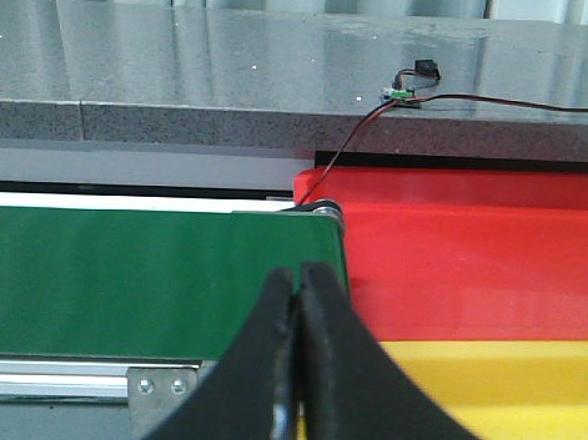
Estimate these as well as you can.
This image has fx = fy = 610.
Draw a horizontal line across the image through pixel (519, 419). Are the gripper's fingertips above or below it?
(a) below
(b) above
(b)
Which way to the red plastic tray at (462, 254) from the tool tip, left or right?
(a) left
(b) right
(b)
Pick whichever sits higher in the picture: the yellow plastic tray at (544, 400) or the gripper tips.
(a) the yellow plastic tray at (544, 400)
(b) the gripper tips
(b)
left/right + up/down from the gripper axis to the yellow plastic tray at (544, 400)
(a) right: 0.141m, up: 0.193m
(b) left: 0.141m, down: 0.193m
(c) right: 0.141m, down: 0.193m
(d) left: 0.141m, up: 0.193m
(c)
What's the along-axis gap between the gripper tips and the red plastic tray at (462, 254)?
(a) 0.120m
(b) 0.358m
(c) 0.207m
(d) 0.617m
(b)
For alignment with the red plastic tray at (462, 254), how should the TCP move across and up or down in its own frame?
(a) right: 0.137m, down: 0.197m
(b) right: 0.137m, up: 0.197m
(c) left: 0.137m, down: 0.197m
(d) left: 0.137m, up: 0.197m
(a)
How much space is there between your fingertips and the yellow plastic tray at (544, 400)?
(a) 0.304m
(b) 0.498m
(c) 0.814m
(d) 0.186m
(a)
